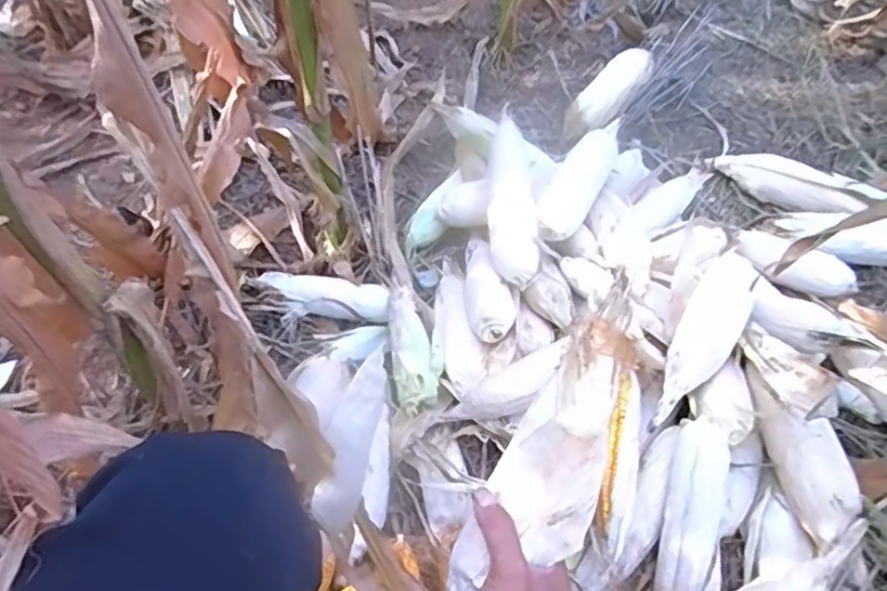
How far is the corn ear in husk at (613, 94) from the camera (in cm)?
110.1
